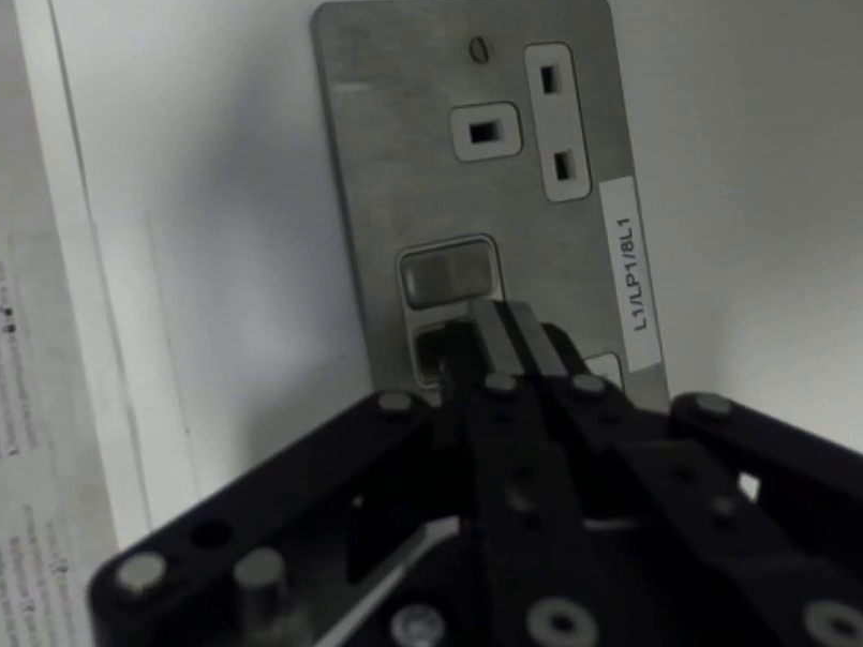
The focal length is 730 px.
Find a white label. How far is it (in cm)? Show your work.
Position in the image: (618, 190)
Endpoints: (616, 179), (645, 368)
Apparent size = sqrt((645 - 616)**2 + (368 - 179)**2) = 191 px
Real size ~ 5.1 cm
Depth = focal length * real size / apparent size = 730 * 5.1 / 191 = 19.5 cm
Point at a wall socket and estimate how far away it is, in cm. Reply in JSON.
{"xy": [470, 83], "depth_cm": 17.8}
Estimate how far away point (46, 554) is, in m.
0.137
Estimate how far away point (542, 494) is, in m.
0.090
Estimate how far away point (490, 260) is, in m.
0.178
